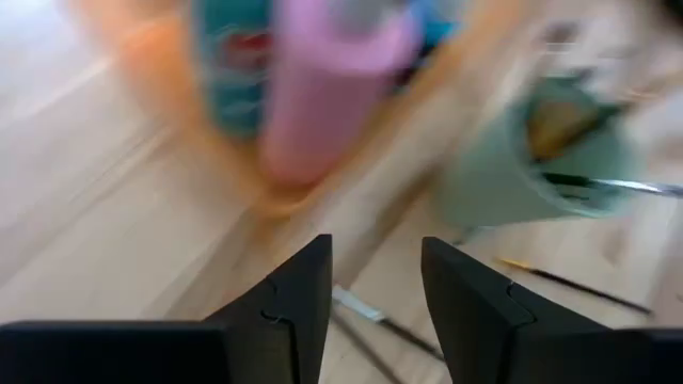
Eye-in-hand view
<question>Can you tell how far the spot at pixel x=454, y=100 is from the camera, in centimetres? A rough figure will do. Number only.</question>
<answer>32</answer>
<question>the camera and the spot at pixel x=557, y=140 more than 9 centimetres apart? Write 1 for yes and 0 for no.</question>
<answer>1</answer>
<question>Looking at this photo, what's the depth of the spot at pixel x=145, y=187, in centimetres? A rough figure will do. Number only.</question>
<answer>22</answer>
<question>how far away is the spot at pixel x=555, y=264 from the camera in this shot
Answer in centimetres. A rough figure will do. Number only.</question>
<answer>30</answer>
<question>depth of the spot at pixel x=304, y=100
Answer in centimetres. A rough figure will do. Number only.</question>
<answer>15</answer>
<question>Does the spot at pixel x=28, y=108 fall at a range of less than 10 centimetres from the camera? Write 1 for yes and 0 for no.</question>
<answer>0</answer>
